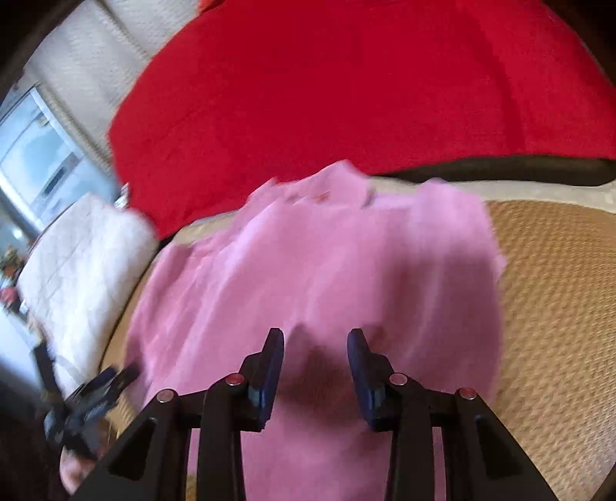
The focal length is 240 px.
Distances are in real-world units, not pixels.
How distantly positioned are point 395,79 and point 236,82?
0.257 m

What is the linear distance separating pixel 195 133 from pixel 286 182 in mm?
244

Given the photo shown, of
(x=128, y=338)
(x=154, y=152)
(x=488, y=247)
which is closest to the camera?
(x=488, y=247)

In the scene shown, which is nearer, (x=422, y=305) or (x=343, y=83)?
(x=422, y=305)

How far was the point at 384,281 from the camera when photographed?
0.451 feet

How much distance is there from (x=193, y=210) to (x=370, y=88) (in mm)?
390

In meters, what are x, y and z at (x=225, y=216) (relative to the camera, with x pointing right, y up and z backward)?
(-0.153, 0.097, -0.391)

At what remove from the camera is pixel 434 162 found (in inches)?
8.45

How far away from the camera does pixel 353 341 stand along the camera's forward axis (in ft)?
0.351

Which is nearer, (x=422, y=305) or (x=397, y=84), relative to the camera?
(x=422, y=305)

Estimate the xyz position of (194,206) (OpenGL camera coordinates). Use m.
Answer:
(-0.237, 0.130, -0.425)

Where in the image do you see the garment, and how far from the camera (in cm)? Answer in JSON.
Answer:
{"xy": [316, 269], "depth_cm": 15.5}

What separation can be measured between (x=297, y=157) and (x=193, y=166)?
24.1 centimetres

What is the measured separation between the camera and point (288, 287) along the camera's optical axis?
0.153m

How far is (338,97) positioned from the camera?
0.765 ft

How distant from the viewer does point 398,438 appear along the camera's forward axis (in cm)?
5.1

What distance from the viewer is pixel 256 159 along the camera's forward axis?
325 millimetres

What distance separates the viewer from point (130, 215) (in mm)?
519
